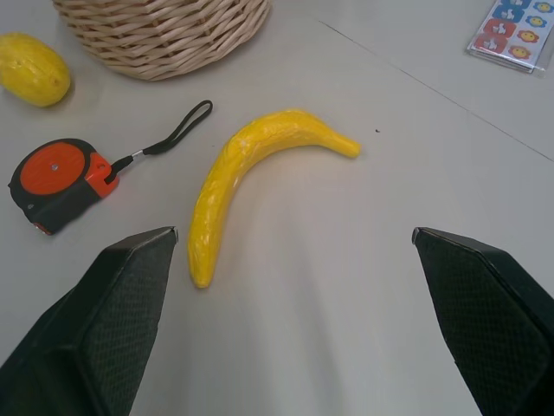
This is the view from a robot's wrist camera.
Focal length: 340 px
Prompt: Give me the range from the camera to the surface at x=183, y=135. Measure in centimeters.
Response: Around 27.5 cm.

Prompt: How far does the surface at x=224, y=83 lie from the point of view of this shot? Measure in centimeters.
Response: The camera is 30.2 cm from the surface at x=224, y=83.

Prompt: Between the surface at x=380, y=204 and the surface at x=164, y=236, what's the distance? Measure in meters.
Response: 0.185 m or so.

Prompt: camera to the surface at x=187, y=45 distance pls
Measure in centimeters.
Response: It's 27.1 cm away.

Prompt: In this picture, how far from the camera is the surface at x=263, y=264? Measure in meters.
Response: Somewhere near 0.228 m.

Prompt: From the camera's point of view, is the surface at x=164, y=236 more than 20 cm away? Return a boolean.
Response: False

